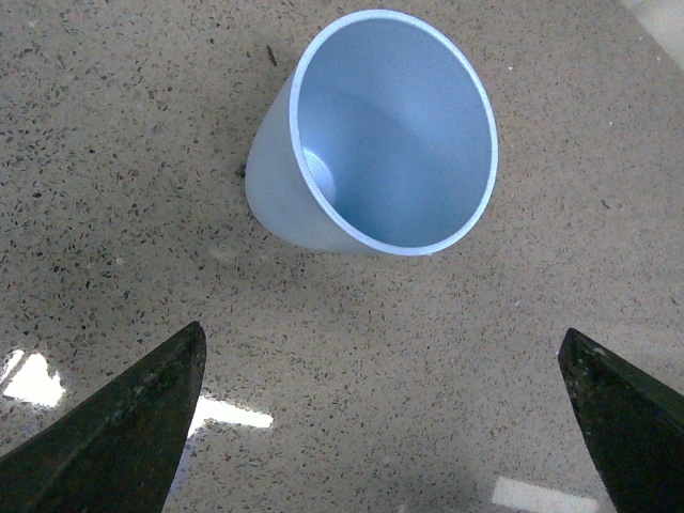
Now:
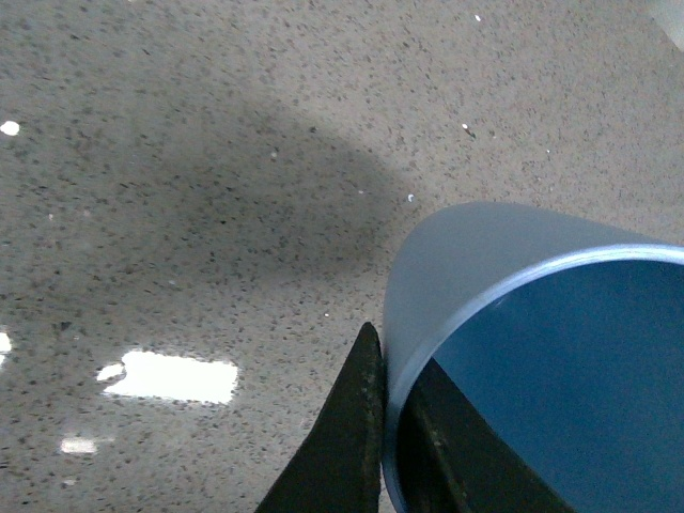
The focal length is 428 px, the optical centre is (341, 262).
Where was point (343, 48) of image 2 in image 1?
[531, 142]
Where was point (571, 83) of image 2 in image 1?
[673, 172]
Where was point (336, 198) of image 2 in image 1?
[523, 244]
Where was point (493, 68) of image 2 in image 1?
[620, 159]
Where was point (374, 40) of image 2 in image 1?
[548, 137]
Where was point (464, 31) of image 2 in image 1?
[602, 132]
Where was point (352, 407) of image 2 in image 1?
on the gripper
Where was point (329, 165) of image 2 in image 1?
[520, 220]
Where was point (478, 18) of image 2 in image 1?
[610, 123]
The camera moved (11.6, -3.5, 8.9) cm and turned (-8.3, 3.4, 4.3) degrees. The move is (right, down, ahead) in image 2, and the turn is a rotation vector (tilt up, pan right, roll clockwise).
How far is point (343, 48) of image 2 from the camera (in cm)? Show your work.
Match in image 1: (531, 142)
Lens distortion: small
Without the rotation = (531, 142) rotated by (8.3, -3.4, -4.3) degrees = (499, 62)
Disparity in x = 499 - 343 = 156 px
Pixels from centre = 499 - 341 = 158 px
Depth = (focal length · move right - pixels from centre · move ahead) / disparity = (428 · 11.6 - 158 · 8.9) / 156 = (4964.8 - 1406.2) / 156 = 3558.6 / 156 = 22.8 cm
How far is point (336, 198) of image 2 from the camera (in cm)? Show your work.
Match in image 1: (523, 244)
Lens distortion: small
Without the rotation = (523, 244) rotated by (8.3, -3.4, -4.3) degrees = (493, 170)
Disparity in x = 493 - 336 = 157 px
Pixels from centre = 493 - 341 = 152 px
Depth = (focal length · move right - pixels from centre · move ahead) / disparity = (428 · 11.6 - 152 · 8.9) / 157 = (4964.8 - 1352.8) / 157 = 3612 / 157 = 23.0 cm
